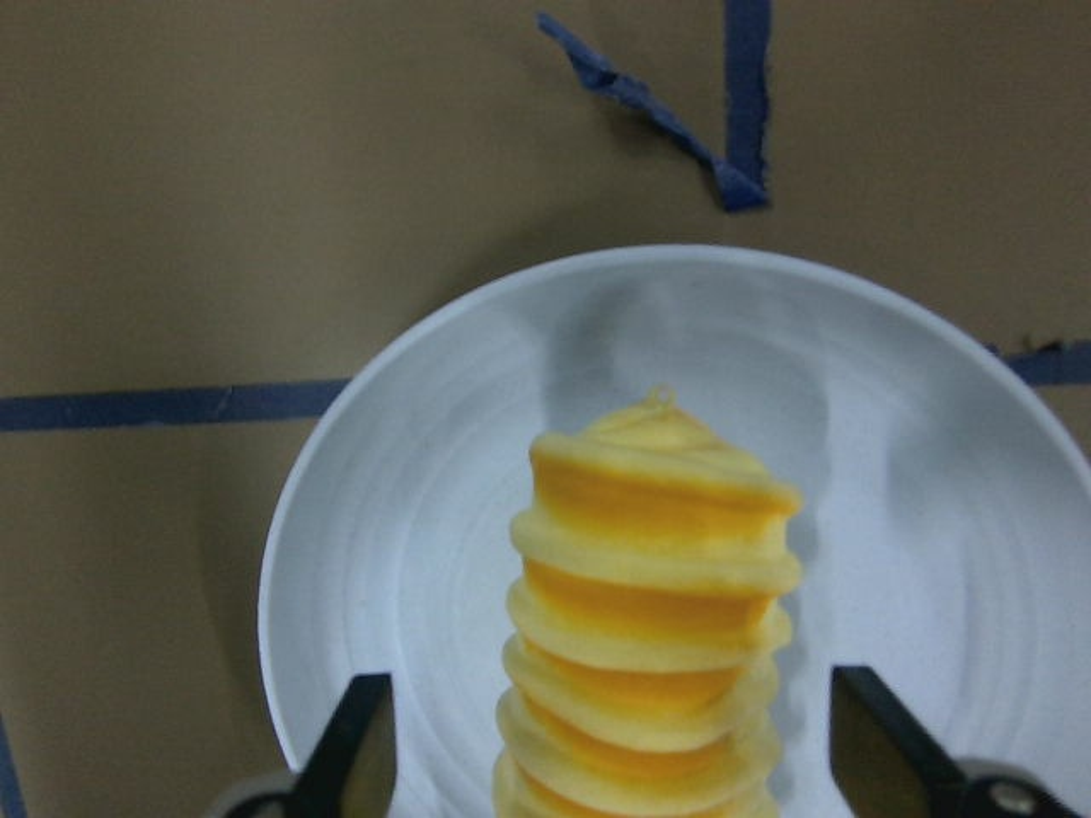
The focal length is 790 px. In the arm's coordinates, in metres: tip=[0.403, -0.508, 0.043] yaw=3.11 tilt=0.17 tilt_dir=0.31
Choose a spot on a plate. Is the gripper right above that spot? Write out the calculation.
Plate: pixel (941, 535)
Where the gripper would land: (607, 694)
Offset right in the picture ≈ 0.075 m
Offset up in the picture ≈ 0.021 m
Picture right, in the arm's axes = (cos(yaw), sin(yaw)) = (cos(3.11), sin(3.11)) = (-1.000, 0.032)
Picture up, in the arm's axes = (-sin(yaw), cos(yaw)) = (-0.032, -1.000)
Move = offset right × picture right + offset up × picture up = 0.075 × (-1.000, 0.032) + 0.021 × (-0.032, -1.000) = (-0.076, -0.019) m
Target = tip + move = (0.403, -0.508) + (-0.076, -0.019) = (0.327, -0.527) m
Distance to move = √((-0.076)² + (-0.019)²) = 0.078 m
Lined up (within 0.02 m)? 0.078 ≥ 0.02, so no
